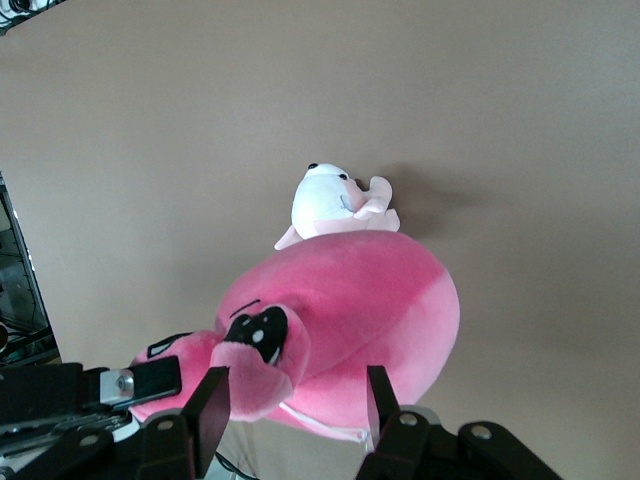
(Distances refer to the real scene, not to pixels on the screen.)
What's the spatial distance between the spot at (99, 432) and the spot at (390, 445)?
Estimated: 81 mm.

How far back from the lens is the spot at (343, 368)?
Estimated at 200 mm.

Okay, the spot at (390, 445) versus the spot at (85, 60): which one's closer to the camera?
The spot at (390, 445), I think.

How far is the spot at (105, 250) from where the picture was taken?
Maybe 1093 mm.

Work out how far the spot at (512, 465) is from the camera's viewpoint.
That's 92 mm.

